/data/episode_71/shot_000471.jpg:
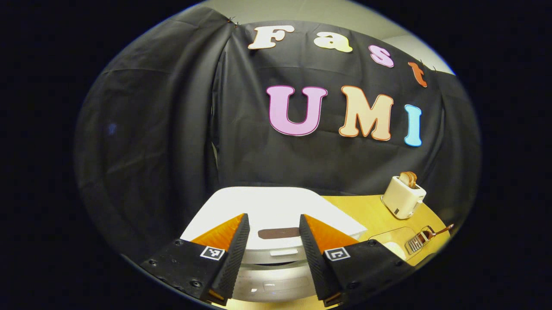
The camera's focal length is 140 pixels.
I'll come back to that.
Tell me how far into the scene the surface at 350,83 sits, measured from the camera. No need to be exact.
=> 516 millimetres.
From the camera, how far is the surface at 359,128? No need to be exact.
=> 579 millimetres.
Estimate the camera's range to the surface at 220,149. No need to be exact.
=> 655 millimetres.
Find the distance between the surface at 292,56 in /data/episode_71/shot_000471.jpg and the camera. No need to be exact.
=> 546 millimetres.
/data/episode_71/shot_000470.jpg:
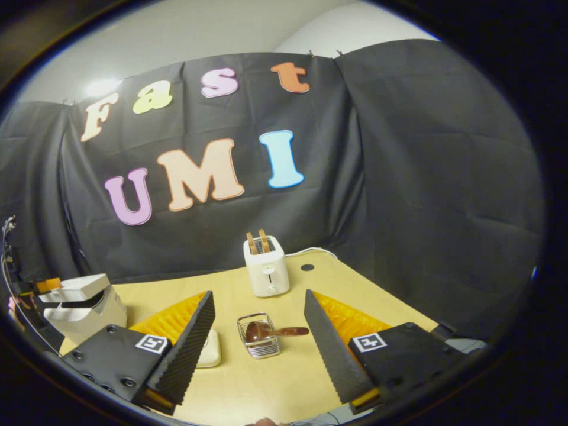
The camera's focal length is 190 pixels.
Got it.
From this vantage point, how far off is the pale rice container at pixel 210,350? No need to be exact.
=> 306 millimetres.
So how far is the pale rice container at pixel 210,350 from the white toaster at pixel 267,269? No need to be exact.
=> 323 millimetres.
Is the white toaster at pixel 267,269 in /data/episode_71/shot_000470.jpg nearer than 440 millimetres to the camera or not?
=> No.
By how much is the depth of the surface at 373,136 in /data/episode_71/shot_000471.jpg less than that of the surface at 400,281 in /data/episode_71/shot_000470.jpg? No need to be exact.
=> 281 millimetres.
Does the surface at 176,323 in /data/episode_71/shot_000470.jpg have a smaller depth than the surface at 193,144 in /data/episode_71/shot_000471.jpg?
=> Yes.
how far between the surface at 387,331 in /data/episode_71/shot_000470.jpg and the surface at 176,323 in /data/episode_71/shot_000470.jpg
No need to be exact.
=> 120 millimetres.
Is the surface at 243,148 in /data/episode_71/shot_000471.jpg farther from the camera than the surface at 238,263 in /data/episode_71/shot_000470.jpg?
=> No.
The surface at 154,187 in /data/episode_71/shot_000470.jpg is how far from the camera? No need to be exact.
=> 742 millimetres.
